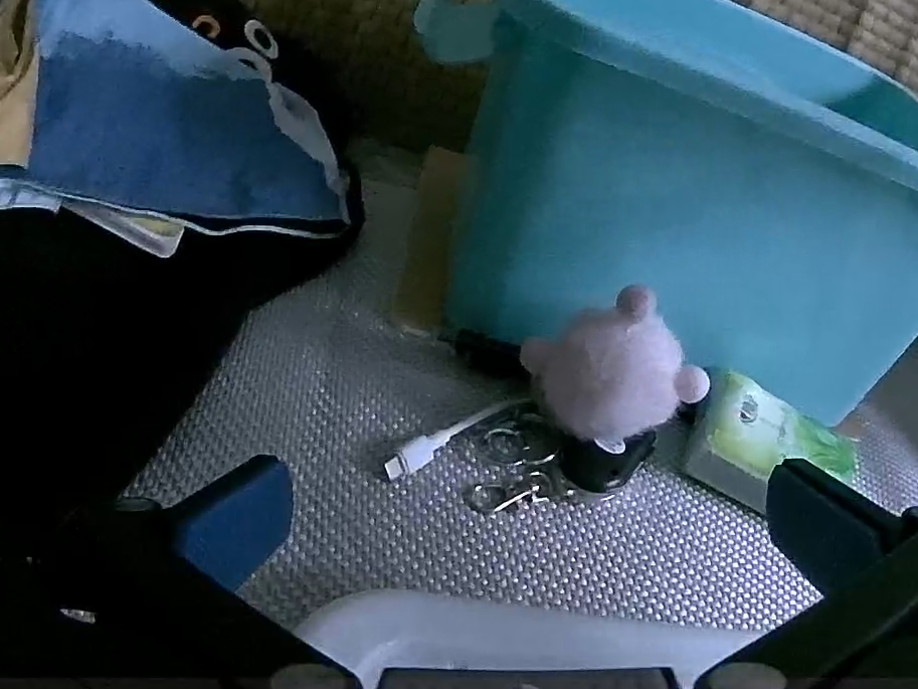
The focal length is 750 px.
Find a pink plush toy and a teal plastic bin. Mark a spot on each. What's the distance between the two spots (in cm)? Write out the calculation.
Pink plush toy: at (614, 377), depth: about 25.6 cm
Teal plastic bin: at (665, 136), depth: about 25.3 cm
Offset in the image plane: about 8.5 cm
Depth offset = 25.6 - 25.3 = 0.3 cm
Straight-line distance = sqrt(offset in the image plane^2 + depth offset^2) = sqrt(8.5^2 + 0.3^2) = 8.5 cm
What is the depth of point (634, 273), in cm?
29.3
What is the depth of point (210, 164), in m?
0.281
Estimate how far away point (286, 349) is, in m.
0.283
